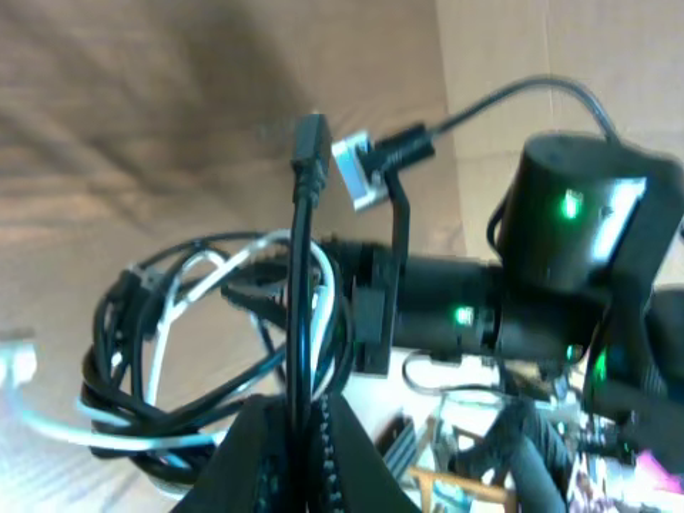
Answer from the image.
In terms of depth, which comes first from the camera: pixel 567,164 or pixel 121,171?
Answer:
pixel 567,164
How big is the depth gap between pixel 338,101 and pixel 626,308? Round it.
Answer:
33 cm
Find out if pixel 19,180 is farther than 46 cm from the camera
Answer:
no
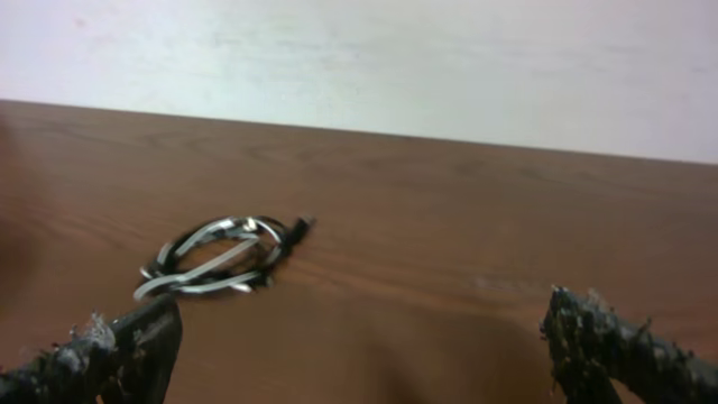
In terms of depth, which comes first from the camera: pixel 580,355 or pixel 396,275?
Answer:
pixel 580,355
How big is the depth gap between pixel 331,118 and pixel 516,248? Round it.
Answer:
25 cm
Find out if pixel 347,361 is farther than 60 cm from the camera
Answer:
no
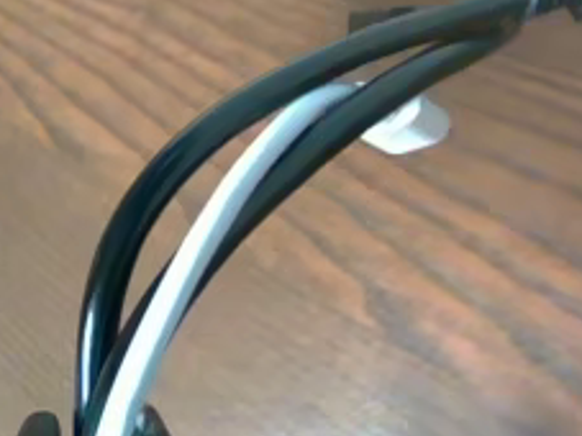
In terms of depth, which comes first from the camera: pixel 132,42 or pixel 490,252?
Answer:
pixel 490,252
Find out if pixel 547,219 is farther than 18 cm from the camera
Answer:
yes
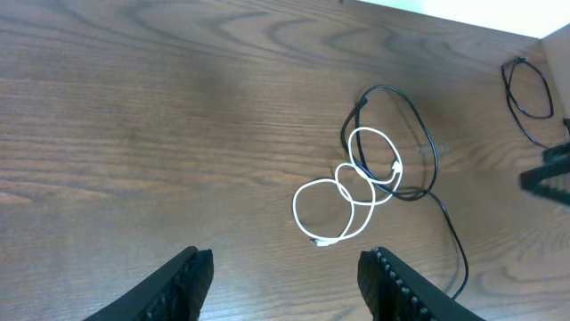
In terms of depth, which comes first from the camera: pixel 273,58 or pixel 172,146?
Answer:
pixel 172,146
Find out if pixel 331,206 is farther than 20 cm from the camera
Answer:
yes
